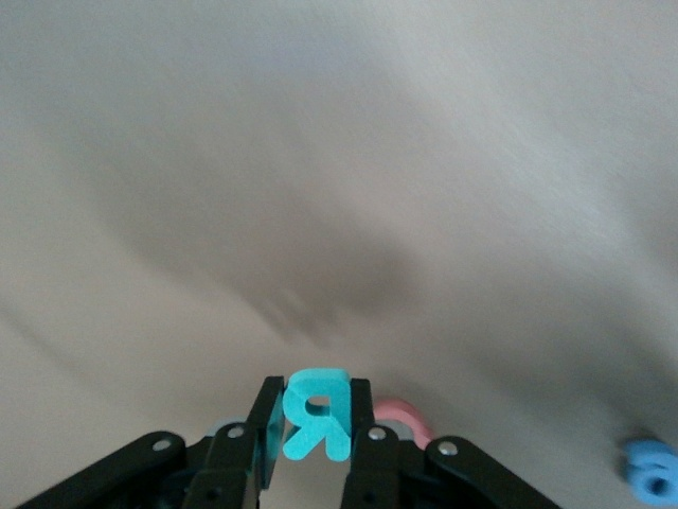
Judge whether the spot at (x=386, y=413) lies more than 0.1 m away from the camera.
Yes
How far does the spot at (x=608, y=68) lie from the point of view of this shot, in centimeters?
About 16.2 cm
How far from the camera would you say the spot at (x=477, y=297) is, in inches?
About 7.9 in
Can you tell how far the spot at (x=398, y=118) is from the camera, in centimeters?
About 18.2 cm
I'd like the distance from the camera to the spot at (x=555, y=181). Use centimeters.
About 17.8 cm
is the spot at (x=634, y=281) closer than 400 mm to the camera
Yes
